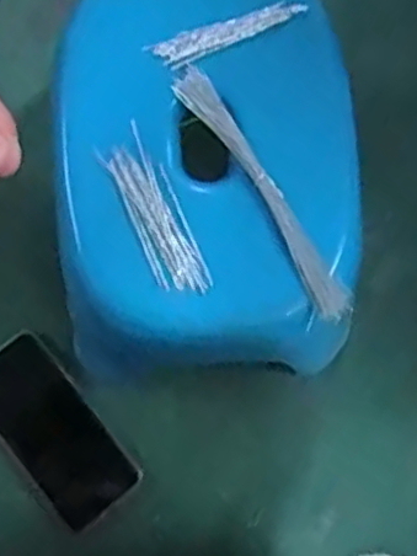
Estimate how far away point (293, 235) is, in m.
0.503
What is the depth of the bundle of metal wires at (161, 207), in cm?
51.2
